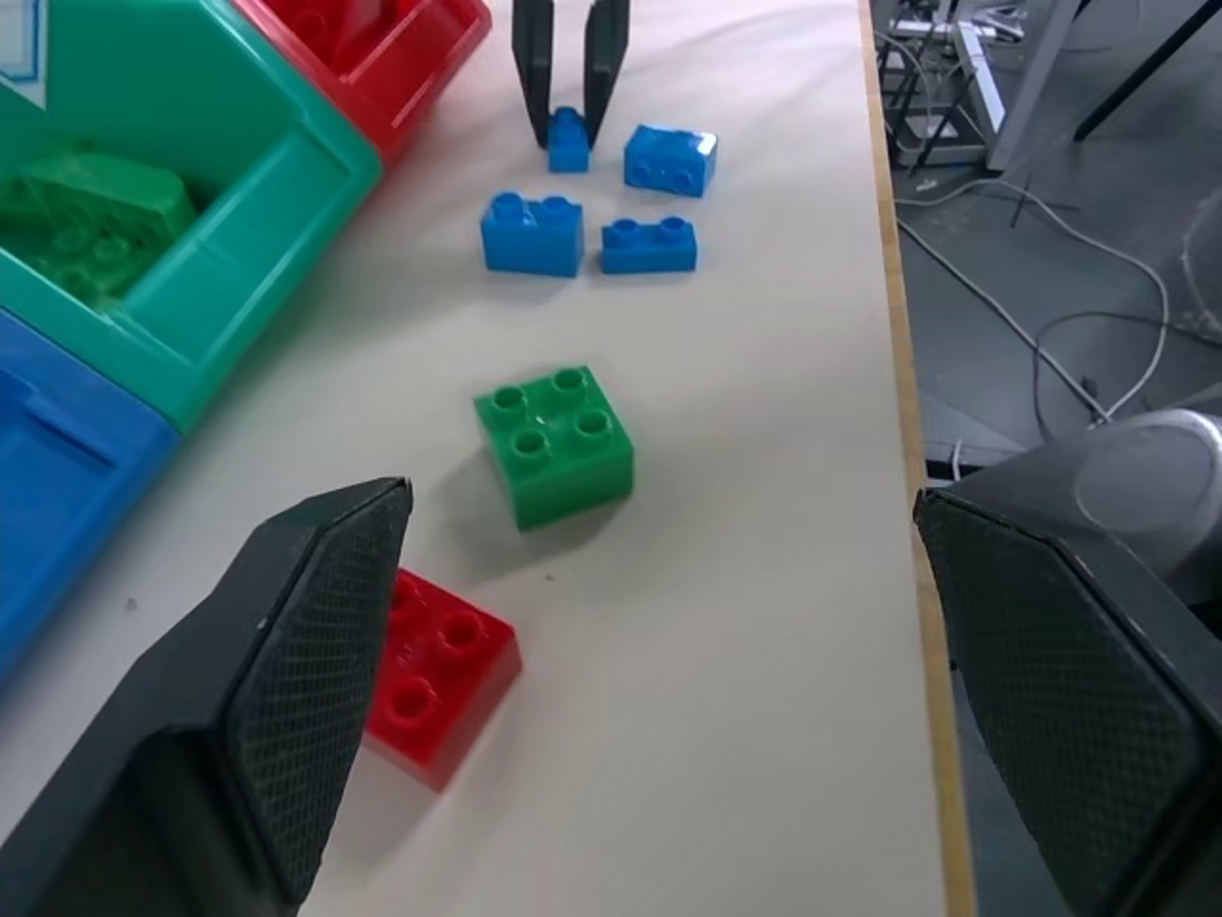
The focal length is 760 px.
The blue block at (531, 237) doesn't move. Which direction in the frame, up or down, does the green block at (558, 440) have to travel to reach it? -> Up.
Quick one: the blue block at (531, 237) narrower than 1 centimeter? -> No.
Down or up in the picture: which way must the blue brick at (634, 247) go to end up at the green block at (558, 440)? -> Down.
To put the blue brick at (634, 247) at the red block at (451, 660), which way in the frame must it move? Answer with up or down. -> Down.
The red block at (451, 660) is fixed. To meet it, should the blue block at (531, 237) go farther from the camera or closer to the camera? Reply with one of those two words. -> Closer.
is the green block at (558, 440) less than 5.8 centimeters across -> Yes.
